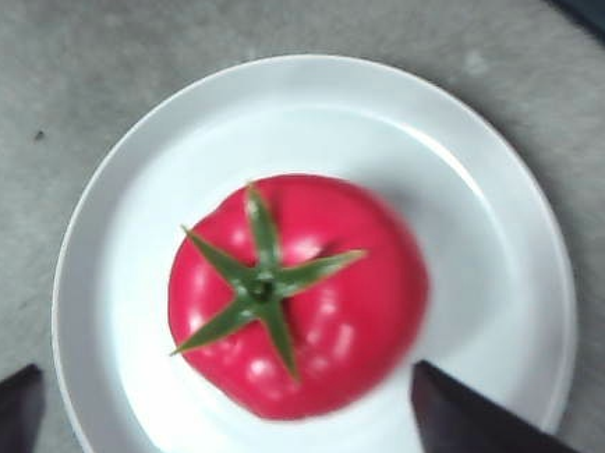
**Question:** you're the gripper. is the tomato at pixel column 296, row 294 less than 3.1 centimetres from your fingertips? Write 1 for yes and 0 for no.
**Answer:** 0

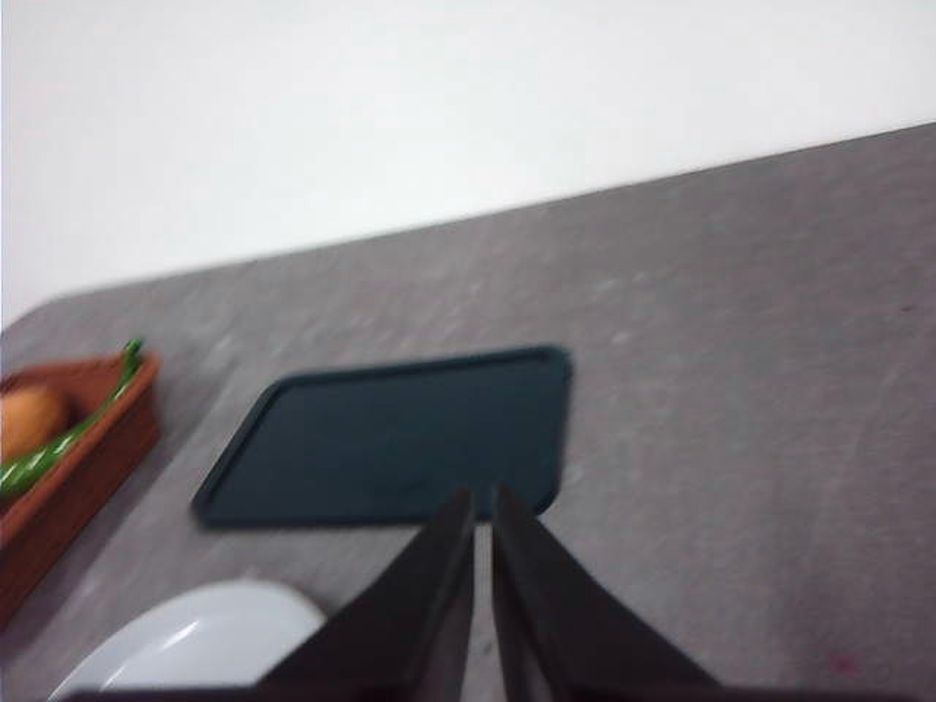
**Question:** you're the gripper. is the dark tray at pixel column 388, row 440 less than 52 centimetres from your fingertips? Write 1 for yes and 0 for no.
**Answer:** 1

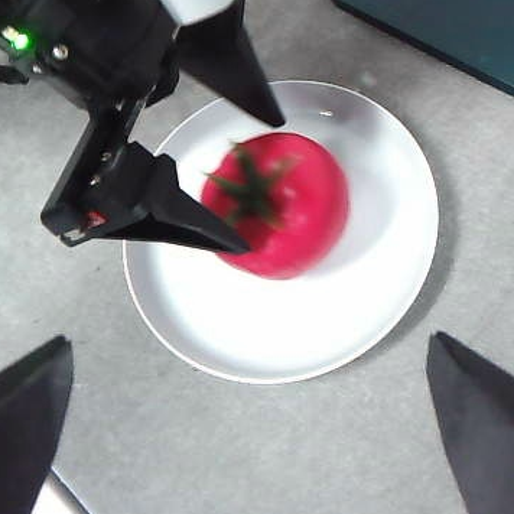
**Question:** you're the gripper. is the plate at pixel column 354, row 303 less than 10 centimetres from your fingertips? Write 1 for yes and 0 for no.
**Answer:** 0

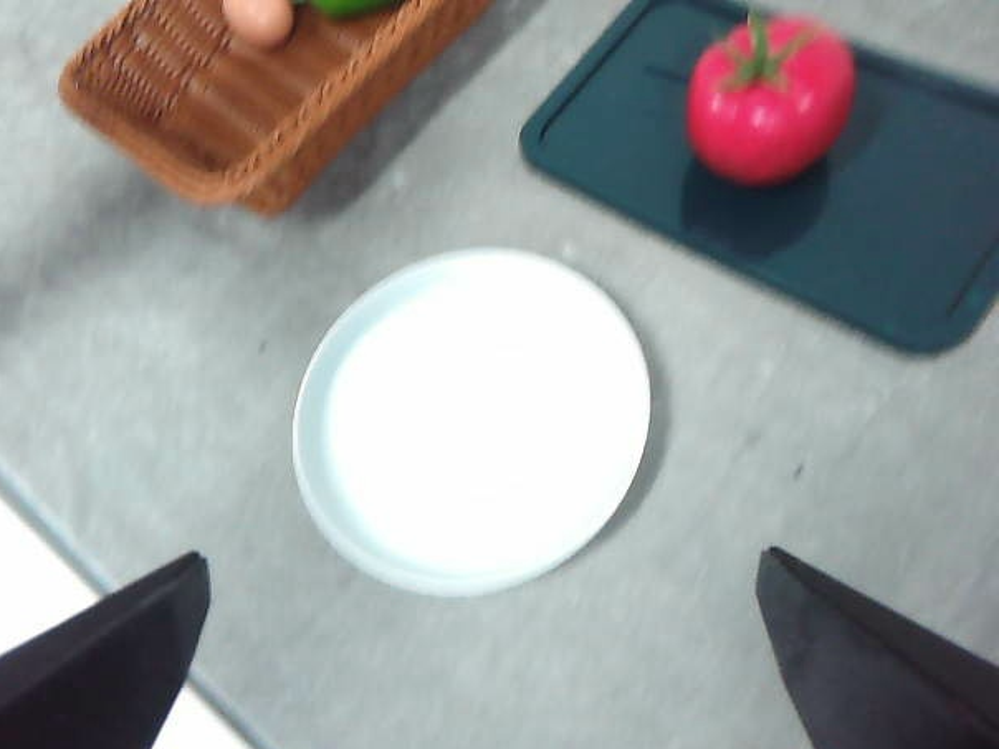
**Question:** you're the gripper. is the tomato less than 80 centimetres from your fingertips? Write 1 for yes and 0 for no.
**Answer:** 1

